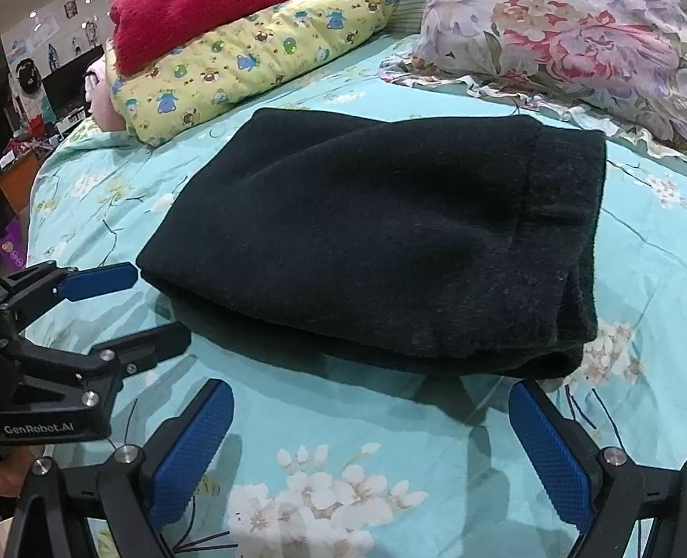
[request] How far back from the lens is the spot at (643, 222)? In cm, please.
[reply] Approximately 17.1 centimetres.
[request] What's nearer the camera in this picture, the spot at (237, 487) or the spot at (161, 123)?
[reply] The spot at (237, 487).
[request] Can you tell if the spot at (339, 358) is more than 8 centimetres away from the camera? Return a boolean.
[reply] True
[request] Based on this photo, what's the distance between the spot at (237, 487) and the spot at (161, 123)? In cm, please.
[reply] Approximately 48.8 centimetres.
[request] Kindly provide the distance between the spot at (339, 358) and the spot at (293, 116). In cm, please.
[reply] Approximately 15.1 centimetres.
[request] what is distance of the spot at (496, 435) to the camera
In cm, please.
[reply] Approximately 12.3 centimetres.
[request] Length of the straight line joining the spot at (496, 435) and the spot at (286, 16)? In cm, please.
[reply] Approximately 60.2 centimetres.
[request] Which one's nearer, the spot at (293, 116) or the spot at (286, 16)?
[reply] The spot at (293, 116).
